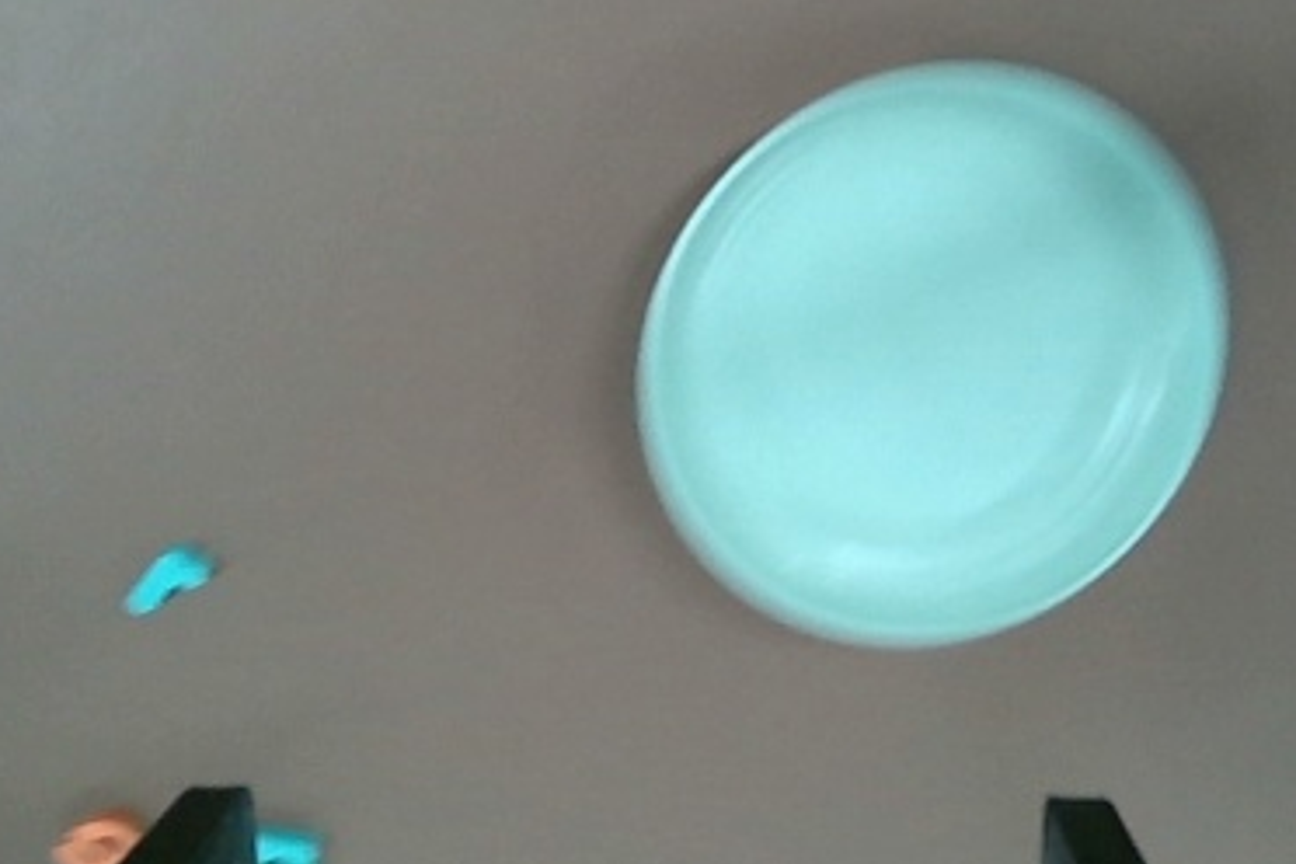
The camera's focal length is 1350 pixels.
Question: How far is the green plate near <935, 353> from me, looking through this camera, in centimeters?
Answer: 46.9

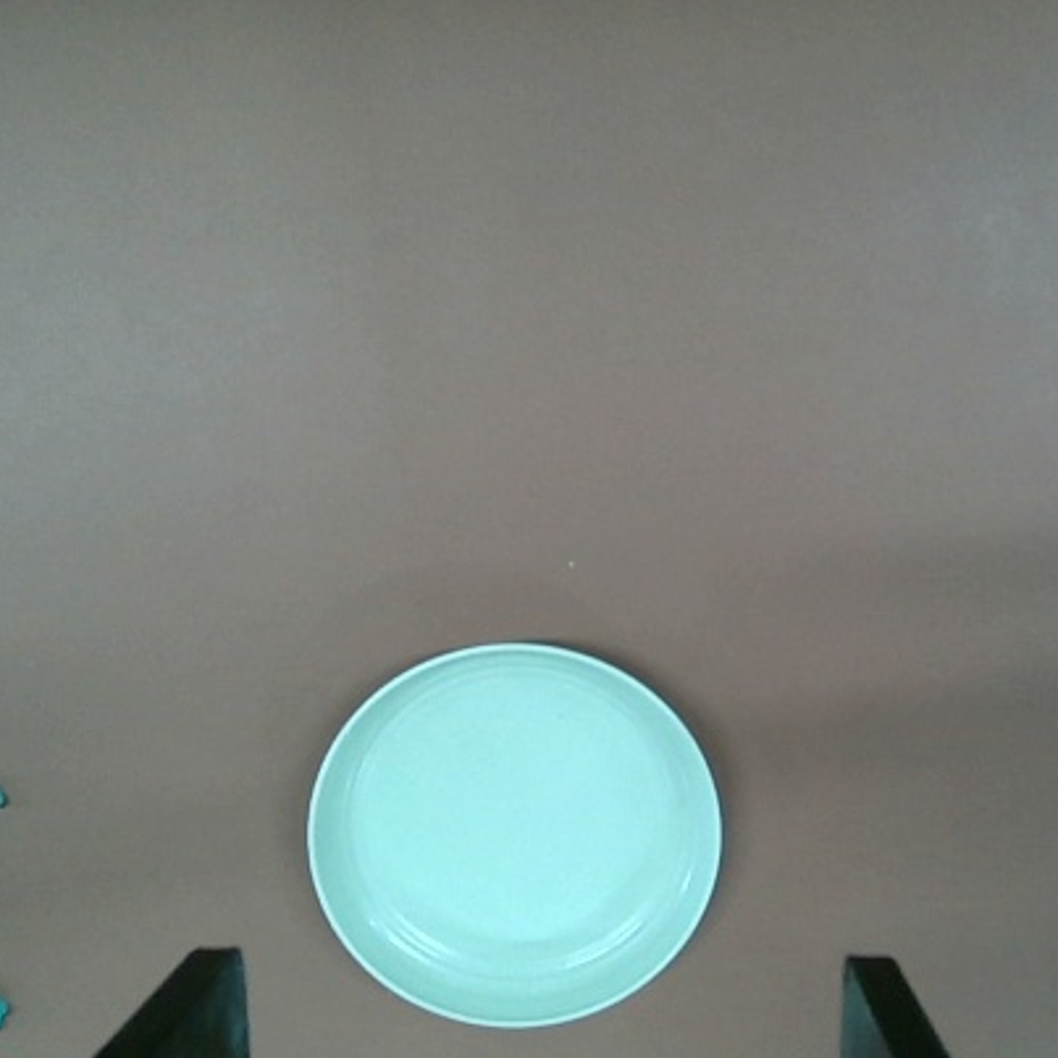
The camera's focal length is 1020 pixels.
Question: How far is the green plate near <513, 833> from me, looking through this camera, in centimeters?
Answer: 50.9

